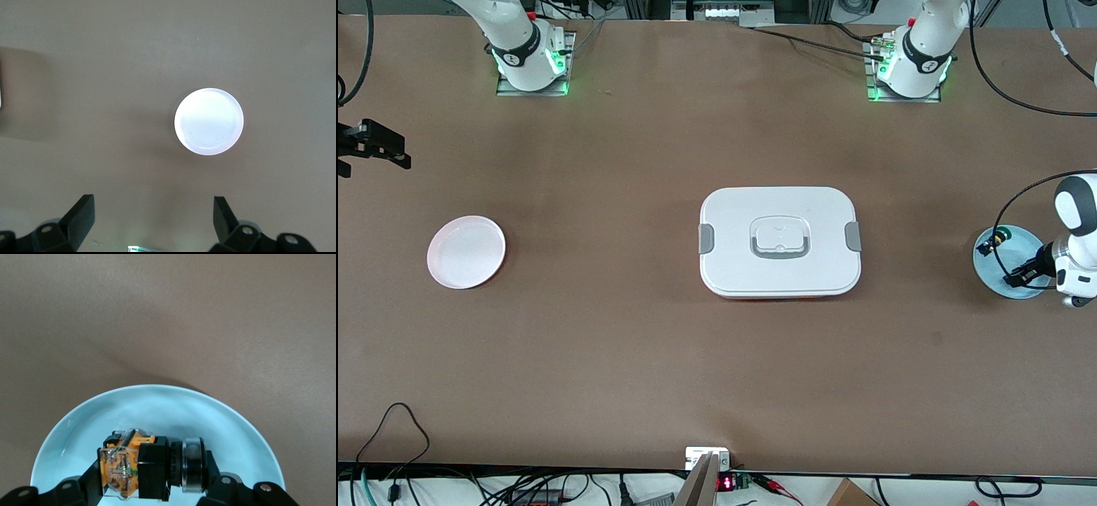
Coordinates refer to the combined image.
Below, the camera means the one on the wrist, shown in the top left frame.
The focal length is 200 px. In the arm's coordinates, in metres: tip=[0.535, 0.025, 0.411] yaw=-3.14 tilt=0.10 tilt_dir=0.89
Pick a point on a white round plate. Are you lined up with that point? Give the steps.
White round plate: pixel (209, 120)
Where the gripper would land: (173, 119)
Gap right in the image ≈ 0.099 m
Gap up in the image ≈ -0.005 m
Image right, in the arm's axes = (cos(yaw), sin(yaw)) = (cos(-3.14), sin(-3.14)) = (-1.000, -0.002)
Image up, in the arm's axes = (-sin(yaw), cos(yaw)) = (0.002, -1.000)
Move = gap right × image right + gap up × image up = 0.099 × (-1.000, -0.002) + (-0.005) × (0.002, -1.000) = (-0.099, 0.005) m
Target = tip + move = (0.535, 0.025) + (-0.099, 0.005) = (0.436, 0.030) m
Length of the move = √((-0.099)² + 0.005²) = 0.099 m
Lined up (within 0.02 m)? 0.099 ≥ 0.02, so no
